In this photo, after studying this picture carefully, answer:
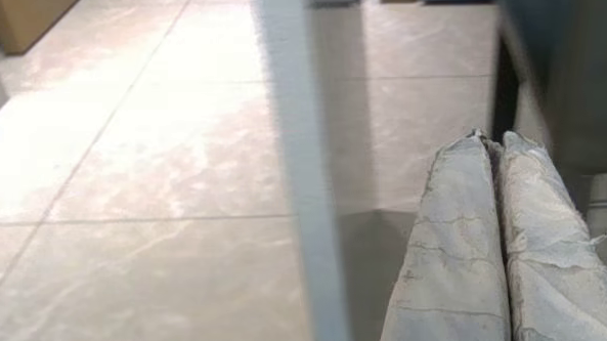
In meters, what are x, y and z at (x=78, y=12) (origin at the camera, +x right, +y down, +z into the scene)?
(-0.729, -0.524, 2.401)

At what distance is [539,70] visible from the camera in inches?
26.40

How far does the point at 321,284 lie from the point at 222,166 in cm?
90.3

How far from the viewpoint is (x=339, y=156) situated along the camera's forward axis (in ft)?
2.24

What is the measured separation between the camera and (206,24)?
2231 millimetres

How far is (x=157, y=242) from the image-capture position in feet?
4.50

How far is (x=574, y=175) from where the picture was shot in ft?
1.81

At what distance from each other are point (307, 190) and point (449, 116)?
1085 millimetres

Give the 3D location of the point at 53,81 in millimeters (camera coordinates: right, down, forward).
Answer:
(-669, -243, 1989)

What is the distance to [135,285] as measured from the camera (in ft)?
4.19

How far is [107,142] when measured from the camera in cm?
169.3

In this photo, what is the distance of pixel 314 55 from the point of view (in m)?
0.54

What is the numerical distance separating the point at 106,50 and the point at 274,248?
1.09 metres

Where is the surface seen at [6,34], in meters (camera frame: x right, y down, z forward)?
(-0.841, -0.393, 2.127)

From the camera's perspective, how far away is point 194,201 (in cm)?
146.3

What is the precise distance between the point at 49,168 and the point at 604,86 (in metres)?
1.38
